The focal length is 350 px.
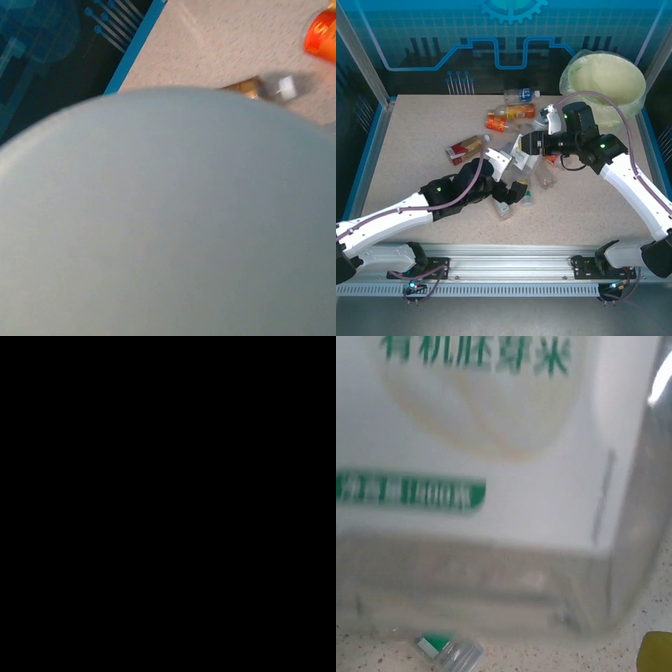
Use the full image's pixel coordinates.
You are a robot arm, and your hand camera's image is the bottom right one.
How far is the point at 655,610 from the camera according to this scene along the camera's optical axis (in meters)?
0.389

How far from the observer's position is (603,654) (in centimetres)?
34.4

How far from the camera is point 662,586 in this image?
40.9 centimetres

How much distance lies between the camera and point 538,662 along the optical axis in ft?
1.057

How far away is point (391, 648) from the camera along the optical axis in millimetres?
292

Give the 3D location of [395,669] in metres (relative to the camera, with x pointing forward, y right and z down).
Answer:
(0.283, -0.091, 0.140)

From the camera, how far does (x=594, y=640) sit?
0.350 meters

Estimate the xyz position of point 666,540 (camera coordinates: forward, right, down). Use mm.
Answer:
(450, 194, 45)

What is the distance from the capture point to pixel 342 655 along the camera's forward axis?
277 mm

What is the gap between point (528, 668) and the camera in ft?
1.040

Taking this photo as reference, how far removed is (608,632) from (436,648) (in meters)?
0.181

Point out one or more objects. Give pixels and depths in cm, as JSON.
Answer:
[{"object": "green label", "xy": [436, 640], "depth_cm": 26.7}]
